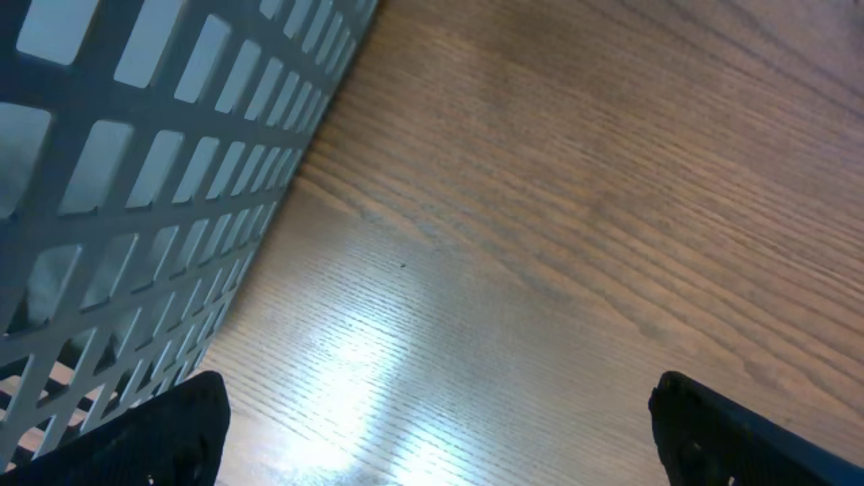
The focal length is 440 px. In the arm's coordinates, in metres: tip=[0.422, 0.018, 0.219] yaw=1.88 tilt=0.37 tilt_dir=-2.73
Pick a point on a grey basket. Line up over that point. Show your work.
Grey basket: pixel (169, 80)
Spot straight below the gripper: (446, 262)
Gap right in the picture ≈ -0.077 m
Gap up in the picture ≈ 0.076 m
Picture right, in the arm's axes = (cos(yaw), sin(yaw)) = (cos(1.88), sin(1.88)) = (-0.304, 0.953)
Picture up, in the arm's axes = (-sin(yaw), cos(yaw)) = (-0.953, -0.304)
Move = gap right * picture right + gap up * picture up = -0.077 * (-0.304, 0.953) + 0.076 * (-0.953, -0.304) = (-0.049, -0.096) m
Target = tip + move = (0.422, 0.018) + (-0.049, -0.096) = (0.373, -0.078) m
Distance to move = sqrt((-0.049)^2 + (-0.096)^2) = 0.108 m
Lined up before the move (within 0.02 m)? 0.108 >= 0.02, so no
